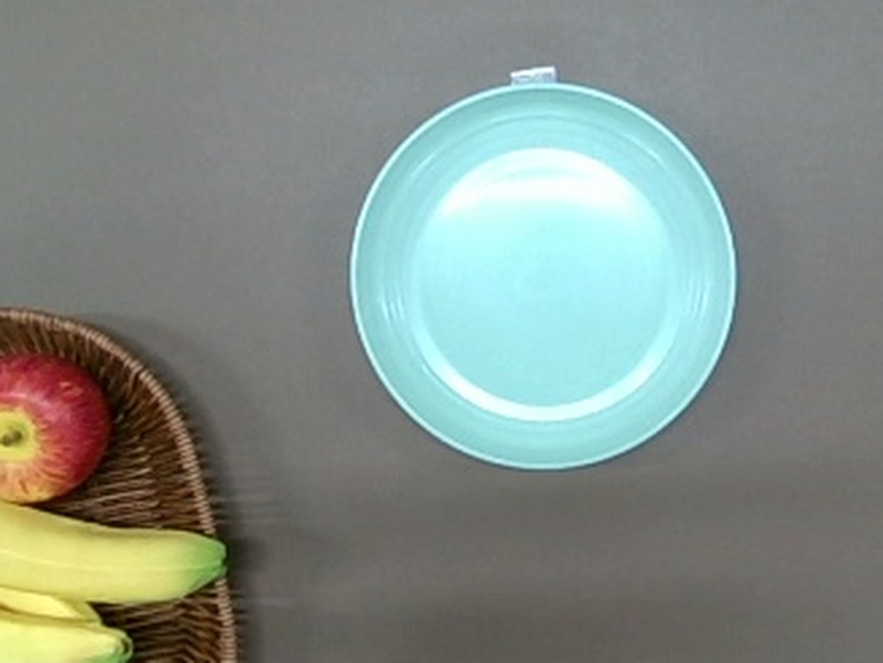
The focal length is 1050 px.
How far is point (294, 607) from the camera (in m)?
0.580
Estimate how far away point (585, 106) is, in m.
0.531
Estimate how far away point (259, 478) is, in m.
0.573
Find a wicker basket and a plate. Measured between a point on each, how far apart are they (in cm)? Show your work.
Wicker basket: pixel (146, 486), depth ~ 56.1 cm
Plate: pixel (542, 270), depth ~ 54.9 cm
Difference across the image ~ 24.2 cm
Depth difference = 56.1 - 54.9 = 1.2 cm
Straight-line distance = sqrt(difference across the image**2 + depth difference**2) = sqrt(24.2**2 + 1.2**2) = 24.2 cm
